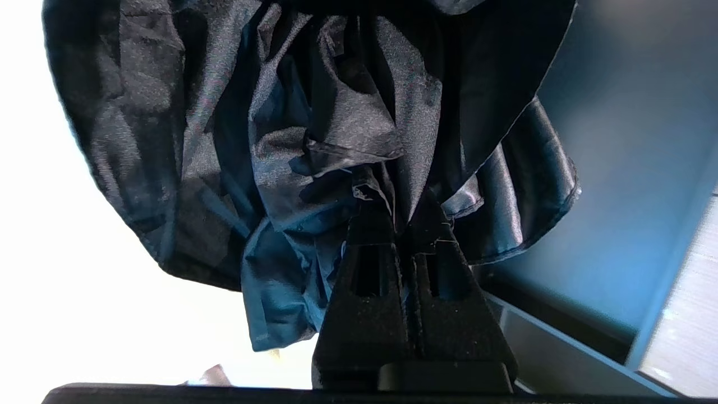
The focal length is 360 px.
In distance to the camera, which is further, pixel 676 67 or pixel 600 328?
pixel 600 328

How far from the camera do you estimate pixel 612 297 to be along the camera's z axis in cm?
47.3

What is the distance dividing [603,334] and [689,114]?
0.994 feet

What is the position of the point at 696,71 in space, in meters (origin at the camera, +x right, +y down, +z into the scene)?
(0.328, -0.129, 0.351)

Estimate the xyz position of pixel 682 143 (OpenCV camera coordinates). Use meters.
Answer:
(0.335, -0.063, 0.373)

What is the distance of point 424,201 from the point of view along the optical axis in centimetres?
11.8

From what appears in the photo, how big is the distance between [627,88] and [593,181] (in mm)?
114

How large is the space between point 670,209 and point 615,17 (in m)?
0.217

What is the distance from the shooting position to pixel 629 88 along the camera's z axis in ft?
1.286

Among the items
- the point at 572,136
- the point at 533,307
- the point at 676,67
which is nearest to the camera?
the point at 676,67

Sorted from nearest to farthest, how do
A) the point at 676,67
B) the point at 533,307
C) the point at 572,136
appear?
the point at 676,67, the point at 572,136, the point at 533,307

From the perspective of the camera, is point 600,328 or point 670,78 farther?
point 600,328

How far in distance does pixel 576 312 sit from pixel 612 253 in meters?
0.115

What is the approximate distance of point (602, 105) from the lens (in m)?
0.416

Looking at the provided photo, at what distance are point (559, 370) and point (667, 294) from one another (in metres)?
0.212

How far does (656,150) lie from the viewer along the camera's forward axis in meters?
0.392

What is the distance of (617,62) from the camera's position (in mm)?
393

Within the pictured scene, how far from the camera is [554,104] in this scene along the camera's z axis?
453 millimetres

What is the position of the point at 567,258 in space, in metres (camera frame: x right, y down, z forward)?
(0.293, 0.078, 0.510)

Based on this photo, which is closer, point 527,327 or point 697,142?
point 697,142

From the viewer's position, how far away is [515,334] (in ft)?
1.946

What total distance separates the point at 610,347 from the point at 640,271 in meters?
0.123

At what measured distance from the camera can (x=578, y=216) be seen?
48.0 cm
